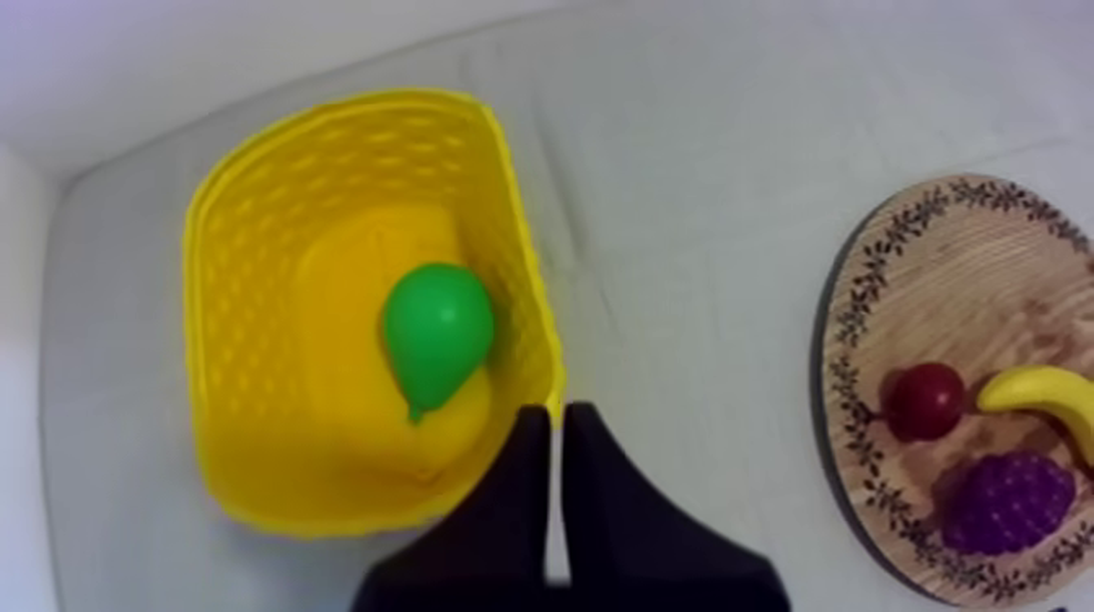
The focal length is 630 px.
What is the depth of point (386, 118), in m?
0.342
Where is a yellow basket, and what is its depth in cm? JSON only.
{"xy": [367, 192], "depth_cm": 40.4}
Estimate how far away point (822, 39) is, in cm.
46.4
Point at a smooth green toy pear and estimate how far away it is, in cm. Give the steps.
Pixel: (438, 314)
Edge pixels: (419, 267), (458, 386)
Apparent span = sqrt((458 - 419)**2 + (386 - 267)**2) = 125 px
Real span ~ 7.1 cm
Distance = focal length * real span / apparent span = 630 * 7.1 / 125 = 35.8 cm
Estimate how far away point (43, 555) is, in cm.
37.3
